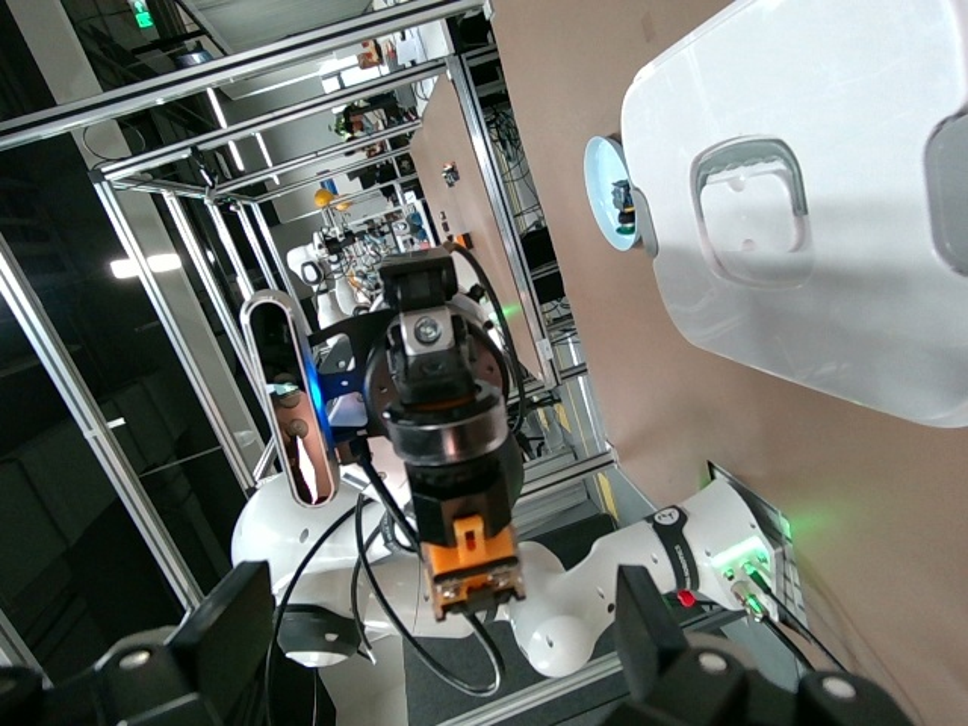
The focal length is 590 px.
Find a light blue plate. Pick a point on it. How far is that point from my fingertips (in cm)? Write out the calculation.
Where the fingertips would meet: pixel (449, 578), depth ~ 16.4 cm
Light blue plate: pixel (607, 170), depth ~ 92.6 cm
Ahead = object depth - fingertip depth = 92.6 - 16.4 = 76.2 cm
Right of the fingertips ~ 20.0 cm
Down from the fingertips ~ -37.0 cm
Straight-line distance = sqrt(ahead**2 + right**2 + down**2) = sqrt(76.2**2 + 20.0**2 + (-37.0)**2) = 87.0 cm
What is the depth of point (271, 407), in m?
0.30
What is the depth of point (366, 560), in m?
0.57
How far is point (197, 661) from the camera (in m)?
0.11
